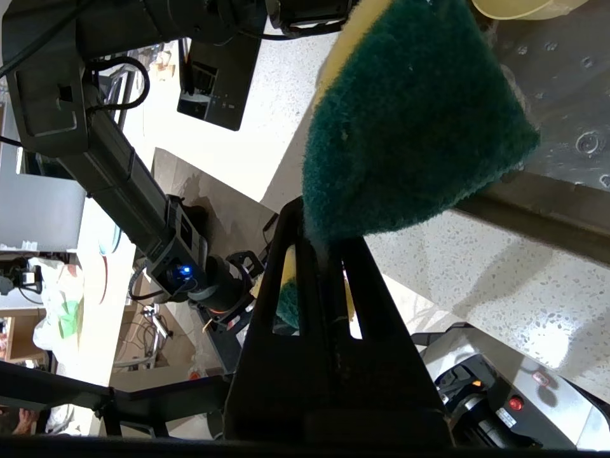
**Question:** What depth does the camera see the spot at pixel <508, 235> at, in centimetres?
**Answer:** roughly 39.8cm

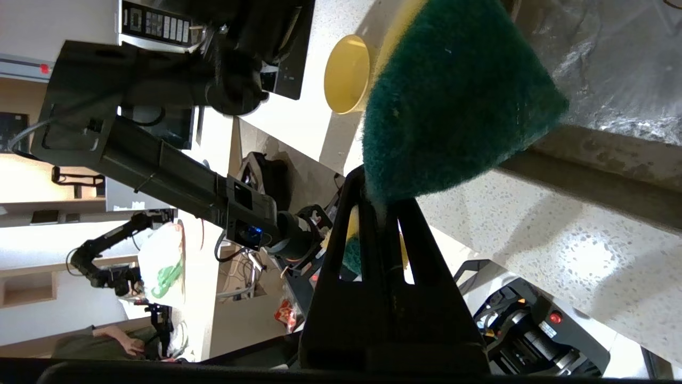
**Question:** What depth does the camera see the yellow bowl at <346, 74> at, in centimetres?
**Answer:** roughly 59.8cm

